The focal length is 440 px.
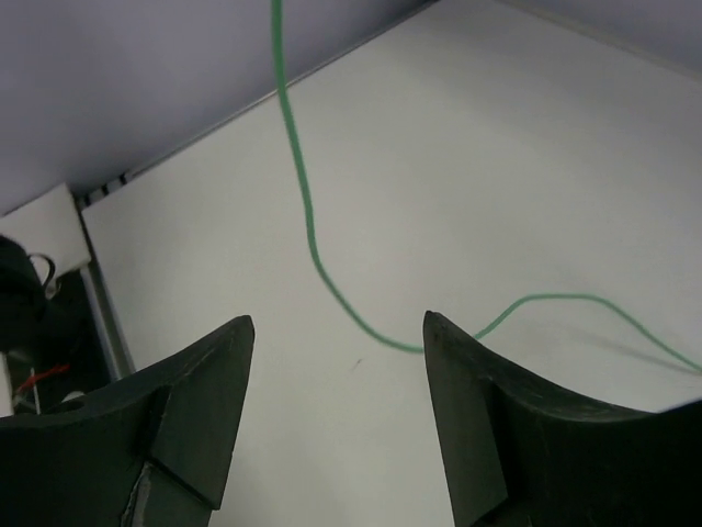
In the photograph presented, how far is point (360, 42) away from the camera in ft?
2.344

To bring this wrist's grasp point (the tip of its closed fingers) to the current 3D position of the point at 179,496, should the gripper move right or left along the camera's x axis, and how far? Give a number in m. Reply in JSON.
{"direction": "left", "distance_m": 0.030}

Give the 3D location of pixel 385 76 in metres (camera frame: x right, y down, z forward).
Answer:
(0.047, -0.274, 0.622)

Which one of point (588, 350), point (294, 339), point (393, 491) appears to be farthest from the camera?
point (294, 339)

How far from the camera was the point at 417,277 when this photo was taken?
427 mm

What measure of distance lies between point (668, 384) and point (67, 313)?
22.30 inches

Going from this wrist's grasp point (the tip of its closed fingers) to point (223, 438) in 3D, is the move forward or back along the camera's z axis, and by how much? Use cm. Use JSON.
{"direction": "back", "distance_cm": 3.5}

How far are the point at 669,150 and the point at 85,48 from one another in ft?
2.306

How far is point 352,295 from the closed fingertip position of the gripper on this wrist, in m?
0.283

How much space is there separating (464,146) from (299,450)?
1.234 feet

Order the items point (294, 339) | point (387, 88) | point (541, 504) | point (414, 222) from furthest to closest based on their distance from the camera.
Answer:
point (387, 88)
point (414, 222)
point (294, 339)
point (541, 504)

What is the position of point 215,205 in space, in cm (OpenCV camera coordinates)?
(-17.4, -7.7, 54.7)

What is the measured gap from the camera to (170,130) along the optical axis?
67.4cm

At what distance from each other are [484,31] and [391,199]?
0.343 meters

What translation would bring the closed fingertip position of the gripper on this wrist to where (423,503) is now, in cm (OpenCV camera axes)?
(5.8, 15.6, 17.0)

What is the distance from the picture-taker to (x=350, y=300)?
0.429m

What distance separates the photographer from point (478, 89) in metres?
0.564

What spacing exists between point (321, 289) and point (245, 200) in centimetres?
17.6

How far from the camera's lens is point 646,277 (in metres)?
0.378

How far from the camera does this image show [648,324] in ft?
1.166

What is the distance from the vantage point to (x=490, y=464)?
0.079 m

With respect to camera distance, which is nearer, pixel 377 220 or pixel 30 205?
pixel 377 220

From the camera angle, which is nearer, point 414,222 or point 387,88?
point 414,222

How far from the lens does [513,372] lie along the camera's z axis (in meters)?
0.090

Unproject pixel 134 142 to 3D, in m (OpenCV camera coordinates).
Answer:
(-0.334, -0.190, 0.657)

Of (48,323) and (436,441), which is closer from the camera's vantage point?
(436,441)

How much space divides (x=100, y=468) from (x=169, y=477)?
0.97 inches
